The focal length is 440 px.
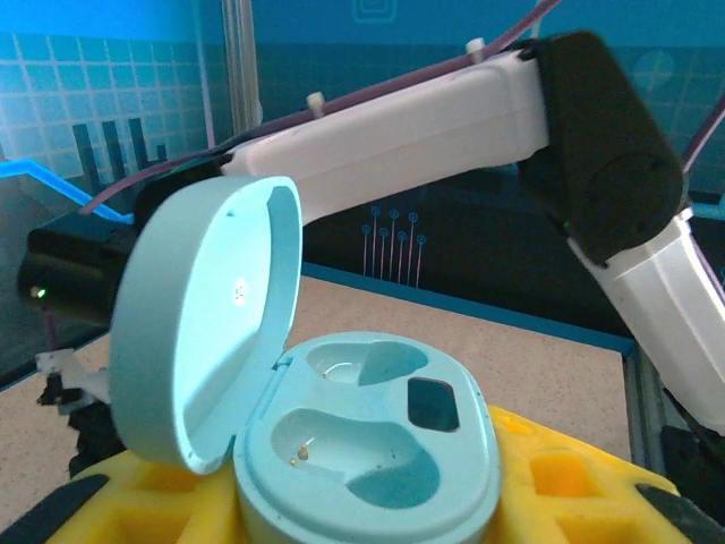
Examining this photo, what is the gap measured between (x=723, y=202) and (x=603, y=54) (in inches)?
20.20

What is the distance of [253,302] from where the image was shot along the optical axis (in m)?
0.09

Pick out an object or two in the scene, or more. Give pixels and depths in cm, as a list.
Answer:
- case (375, 453): 6.4 cm

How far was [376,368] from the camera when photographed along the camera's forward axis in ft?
0.30

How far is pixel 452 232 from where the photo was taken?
762 mm

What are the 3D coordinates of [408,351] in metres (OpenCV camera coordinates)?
(0.009, 0.017, 0.091)

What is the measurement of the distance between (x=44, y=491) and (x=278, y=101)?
26.59 inches

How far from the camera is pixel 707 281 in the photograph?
0.28m

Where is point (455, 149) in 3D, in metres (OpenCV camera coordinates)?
(0.052, -0.068, 0.245)

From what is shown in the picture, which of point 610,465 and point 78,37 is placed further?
point 78,37

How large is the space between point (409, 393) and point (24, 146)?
65.2cm

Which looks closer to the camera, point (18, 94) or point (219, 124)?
point (18, 94)

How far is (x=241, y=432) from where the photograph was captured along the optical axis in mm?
64

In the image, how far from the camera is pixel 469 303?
0.78 metres

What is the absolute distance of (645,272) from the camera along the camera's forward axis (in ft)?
0.90

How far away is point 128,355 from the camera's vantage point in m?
0.04

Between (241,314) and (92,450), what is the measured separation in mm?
276

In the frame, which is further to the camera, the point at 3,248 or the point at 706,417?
the point at 3,248
